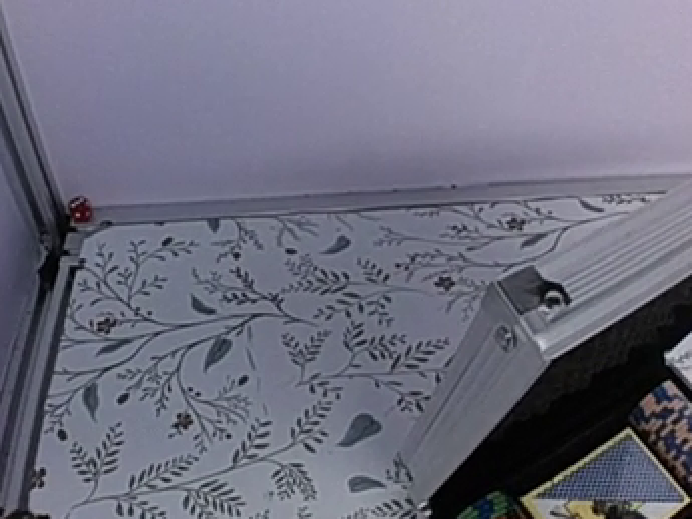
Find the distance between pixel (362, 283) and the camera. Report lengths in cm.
52.6 centimeters
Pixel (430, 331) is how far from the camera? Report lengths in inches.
19.5 inches
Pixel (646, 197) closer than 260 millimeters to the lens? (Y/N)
N
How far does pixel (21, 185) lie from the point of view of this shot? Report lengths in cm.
55.0 centimeters
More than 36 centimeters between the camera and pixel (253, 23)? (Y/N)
Y
